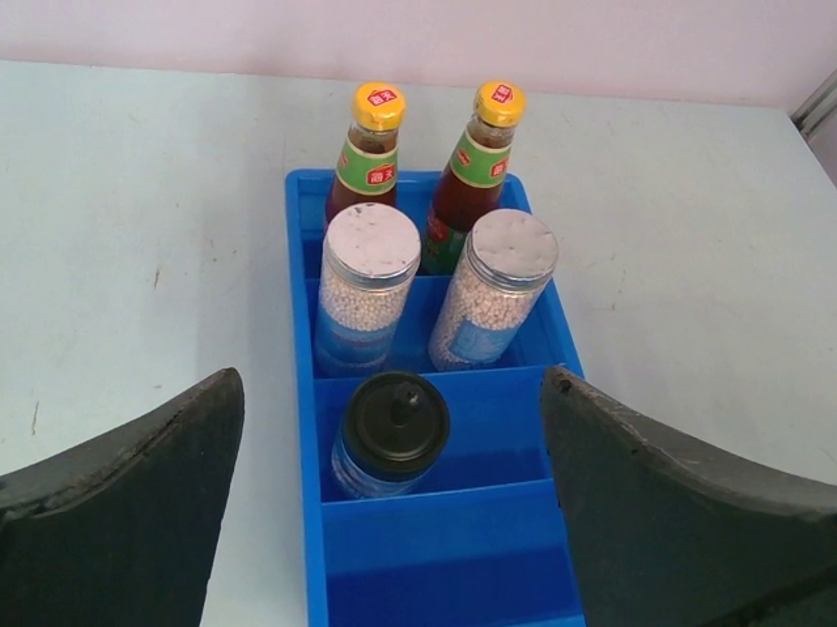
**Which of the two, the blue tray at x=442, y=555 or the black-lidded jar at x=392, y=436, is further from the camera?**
the blue tray

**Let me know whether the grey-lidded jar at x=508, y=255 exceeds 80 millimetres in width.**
no

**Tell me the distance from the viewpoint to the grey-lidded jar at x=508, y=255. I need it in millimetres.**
~348 millimetres

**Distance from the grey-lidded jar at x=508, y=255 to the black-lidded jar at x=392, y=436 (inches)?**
~5.2 inches

